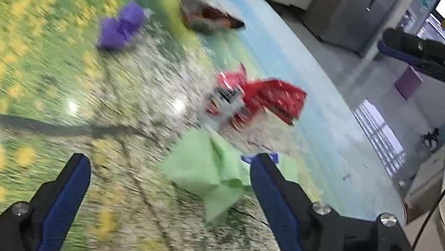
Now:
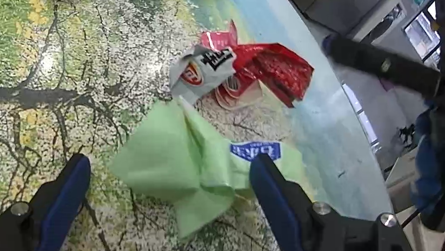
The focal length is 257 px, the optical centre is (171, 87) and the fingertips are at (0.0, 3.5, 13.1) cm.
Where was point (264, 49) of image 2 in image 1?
[265, 84]
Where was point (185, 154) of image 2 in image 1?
[209, 162]
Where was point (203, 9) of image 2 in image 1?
[219, 54]
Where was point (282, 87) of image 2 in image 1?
[283, 111]
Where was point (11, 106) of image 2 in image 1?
[85, 137]
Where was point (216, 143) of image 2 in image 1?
[231, 154]
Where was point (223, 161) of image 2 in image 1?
[236, 166]
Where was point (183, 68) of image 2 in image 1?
[206, 104]
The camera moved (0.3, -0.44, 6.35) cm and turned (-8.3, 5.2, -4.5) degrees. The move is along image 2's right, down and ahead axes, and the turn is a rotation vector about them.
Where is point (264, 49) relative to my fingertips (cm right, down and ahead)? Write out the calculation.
Match in image 1: (265, 84)
Lens distortion: small
With the camera's turn undone = (265, 84) rotated by (8.3, -5.2, 4.5) degrees = (242, 53)
Parallax in x = 242 - 264 = -22 px
Pixels from centre = 242 - 171 = 71 px
Depth = (focal length · move right - pixels from centre · move ahead) / parallax = (257 · 0.3 - 71 · 6.35) / (-22) = (77.1 - 450.85) / (-22) = -373.75 / (-22) = 17.0 cm
Right of the camera ≈ 6.5 cm
Down from the camera ≈ -2.7 cm
Offset = (right, down, depth) - fingertips = (6.5, -2.7, 17.0) - (0.0, 3.5, 13.1) = (6.5, -6.2, 3.9) cm
Between the fingers? no
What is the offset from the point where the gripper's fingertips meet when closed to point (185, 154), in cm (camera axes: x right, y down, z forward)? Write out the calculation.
Match in image 1: (209, 162)
Lens distortion: small
With the camera's turn undone = (209, 162) rotated by (8.3, -5.2, 4.5) degrees = (180, 124)
Parallax in y = 124 - 154 = -30 px
Pixels from centre = 124 - 87 = 37 px
Depth = (focal length · move down - pixels from centre · move ahead) / parallax = (257 · (-0.44) - 37 · 6.35) / (-30) = (-113.08 - 234.95) / (-30) = -348.03 / (-30) = 11.6 cm
Right of the camera = (x - centre x) · depth / focal length = (185 - 171) · 11.6 / 257 = 0.6 cm
Down from the camera = (y - centre y) · depth / focal length = (154 - 87) · 11.6 / 257 = 3.0 cm
Offset = (right, down, depth) - fingertips = (0.6, 3.0, 11.6) - (0.0, 3.5, 13.1) = (0.6, -0.5, -1.5) cm
Between the fingers? yes
